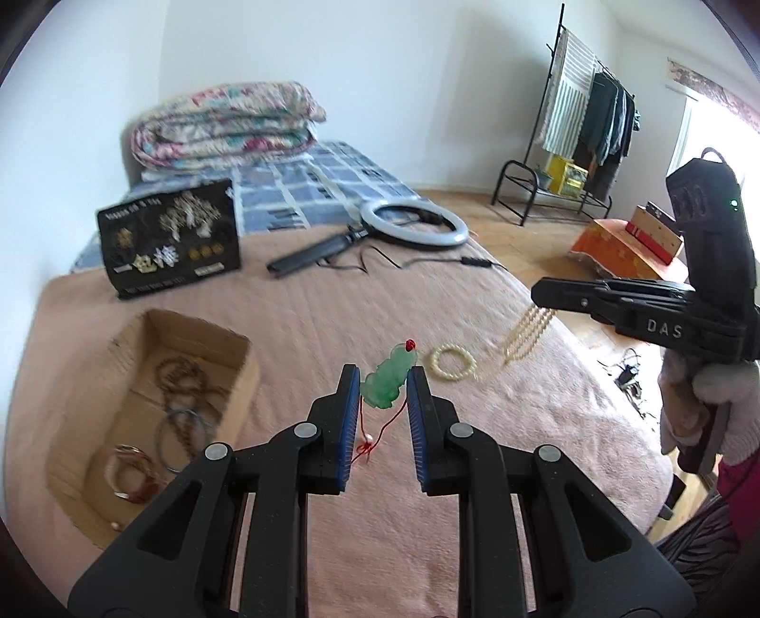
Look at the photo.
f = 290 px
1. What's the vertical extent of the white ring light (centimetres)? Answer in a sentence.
The white ring light stands 3.6 cm high.
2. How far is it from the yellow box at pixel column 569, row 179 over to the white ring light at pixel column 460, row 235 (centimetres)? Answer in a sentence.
The straight-line distance between the yellow box at pixel column 569, row 179 and the white ring light at pixel column 460, row 235 is 184.8 cm.
